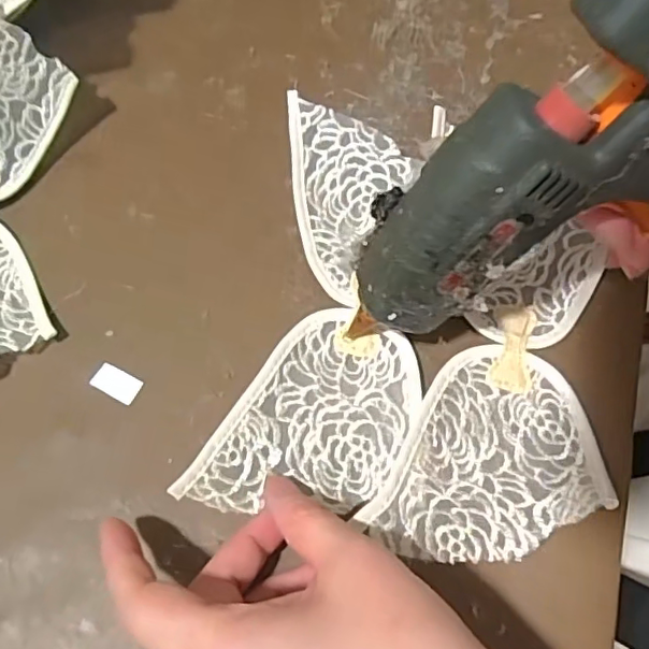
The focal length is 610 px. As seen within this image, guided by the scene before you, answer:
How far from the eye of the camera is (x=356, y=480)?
26.4 cm

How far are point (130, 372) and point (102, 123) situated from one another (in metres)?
0.156

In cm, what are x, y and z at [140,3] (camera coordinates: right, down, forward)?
(-11.7, -20.4, 39.1)

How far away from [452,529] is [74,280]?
0.214 meters

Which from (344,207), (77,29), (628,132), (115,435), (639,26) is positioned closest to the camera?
(639,26)

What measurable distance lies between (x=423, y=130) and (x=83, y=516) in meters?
0.267

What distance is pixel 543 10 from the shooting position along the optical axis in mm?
394

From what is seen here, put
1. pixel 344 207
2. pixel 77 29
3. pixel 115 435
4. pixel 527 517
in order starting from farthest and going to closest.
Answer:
pixel 77 29 → pixel 344 207 → pixel 115 435 → pixel 527 517

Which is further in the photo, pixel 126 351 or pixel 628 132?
pixel 126 351

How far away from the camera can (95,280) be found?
30.9 cm

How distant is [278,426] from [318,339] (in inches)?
1.87

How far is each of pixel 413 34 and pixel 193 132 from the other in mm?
150

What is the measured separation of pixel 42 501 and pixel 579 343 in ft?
0.844

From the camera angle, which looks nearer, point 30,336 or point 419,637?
point 419,637

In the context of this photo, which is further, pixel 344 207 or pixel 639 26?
pixel 344 207

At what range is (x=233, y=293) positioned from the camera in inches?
12.11

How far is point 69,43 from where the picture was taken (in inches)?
14.55

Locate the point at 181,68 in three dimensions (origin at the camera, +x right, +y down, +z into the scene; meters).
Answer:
(-0.087, -0.155, 0.371)

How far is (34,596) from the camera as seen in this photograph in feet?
0.818

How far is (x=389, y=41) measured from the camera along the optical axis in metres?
0.377

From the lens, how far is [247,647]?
0.180 m

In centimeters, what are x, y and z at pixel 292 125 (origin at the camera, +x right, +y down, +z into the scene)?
(-1.7, -10.6, 32.8)

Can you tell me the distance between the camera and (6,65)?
0.313 m
